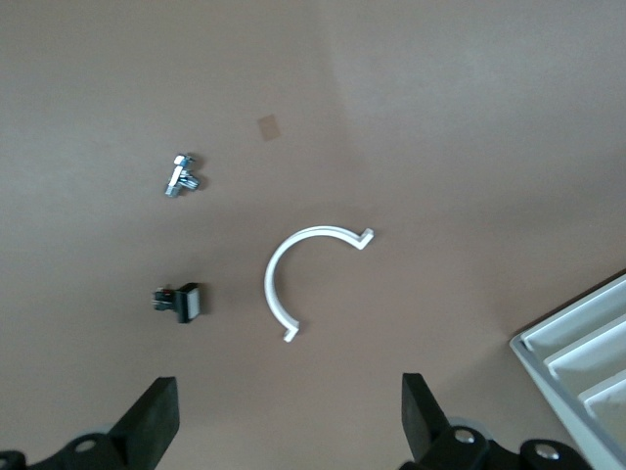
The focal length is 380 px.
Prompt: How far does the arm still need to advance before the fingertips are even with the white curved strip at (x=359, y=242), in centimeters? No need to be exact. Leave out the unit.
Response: 34

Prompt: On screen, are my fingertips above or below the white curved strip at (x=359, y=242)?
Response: below

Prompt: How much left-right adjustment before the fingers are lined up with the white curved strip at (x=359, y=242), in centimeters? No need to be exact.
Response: 7 to the right

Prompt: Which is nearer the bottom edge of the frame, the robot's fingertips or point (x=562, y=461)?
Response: point (x=562, y=461)

